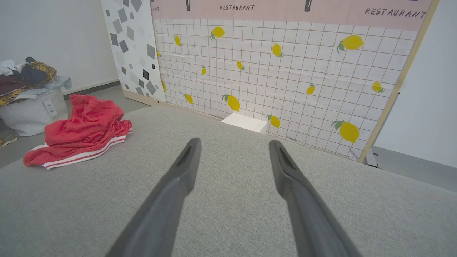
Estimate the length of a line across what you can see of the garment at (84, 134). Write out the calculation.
Physical size ≈ 15.8 cm
Endpoints: (57, 167), (112, 101)
Size in pixels = √((112 - 57)² + (167 - 101)²) = 86 px
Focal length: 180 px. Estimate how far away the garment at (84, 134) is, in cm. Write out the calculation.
Depth = focal length · physical size / size in pixels = 180 · 15.8 / 86 = 33.1 cm
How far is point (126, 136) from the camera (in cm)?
41.7
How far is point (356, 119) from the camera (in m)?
0.746
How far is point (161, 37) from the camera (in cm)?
108.8
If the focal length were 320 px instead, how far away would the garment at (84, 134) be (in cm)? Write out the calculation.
Depth = focal length · physical size / size in pixels = 320 · 15.8 / 86 = 58.8 cm
